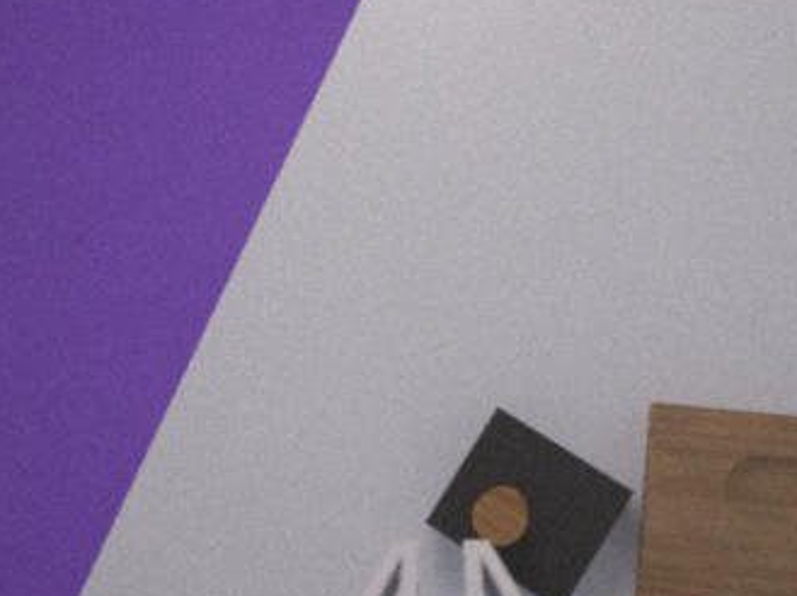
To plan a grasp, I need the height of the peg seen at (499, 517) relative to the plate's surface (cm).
4.5
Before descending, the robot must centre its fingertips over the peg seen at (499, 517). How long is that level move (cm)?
1.3
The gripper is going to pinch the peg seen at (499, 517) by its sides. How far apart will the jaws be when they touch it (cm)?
2.9
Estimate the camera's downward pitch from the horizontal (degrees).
75
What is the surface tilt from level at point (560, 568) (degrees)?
0
